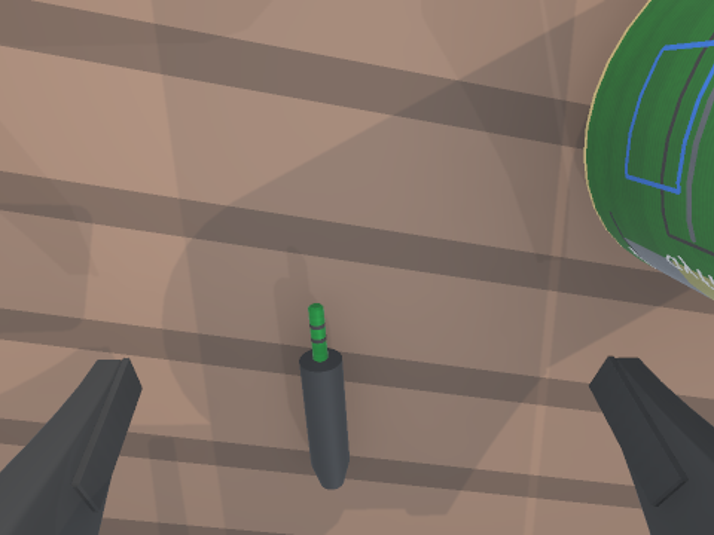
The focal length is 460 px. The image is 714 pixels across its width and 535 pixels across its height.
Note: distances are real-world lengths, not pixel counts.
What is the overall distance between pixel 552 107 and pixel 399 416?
81mm

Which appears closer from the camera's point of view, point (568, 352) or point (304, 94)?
point (304, 94)

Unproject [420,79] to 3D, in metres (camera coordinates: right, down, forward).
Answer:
(0.012, -0.036, 0.089)

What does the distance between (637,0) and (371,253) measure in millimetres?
69

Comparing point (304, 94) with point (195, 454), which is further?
point (195, 454)

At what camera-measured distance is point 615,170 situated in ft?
0.28

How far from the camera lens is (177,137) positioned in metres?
0.09

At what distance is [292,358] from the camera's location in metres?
0.11

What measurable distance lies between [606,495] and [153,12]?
0.17 m

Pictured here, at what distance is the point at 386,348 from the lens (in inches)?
4.39

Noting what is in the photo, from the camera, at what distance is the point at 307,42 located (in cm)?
8.5

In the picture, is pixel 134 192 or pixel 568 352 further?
pixel 568 352

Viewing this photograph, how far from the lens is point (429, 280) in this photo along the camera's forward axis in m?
0.11

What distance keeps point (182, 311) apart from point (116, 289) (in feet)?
0.05

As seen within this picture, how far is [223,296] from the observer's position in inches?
4.04

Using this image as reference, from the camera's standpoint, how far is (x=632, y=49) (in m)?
0.08

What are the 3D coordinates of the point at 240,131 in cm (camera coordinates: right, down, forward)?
(-2.3, -2.7, 9.0)
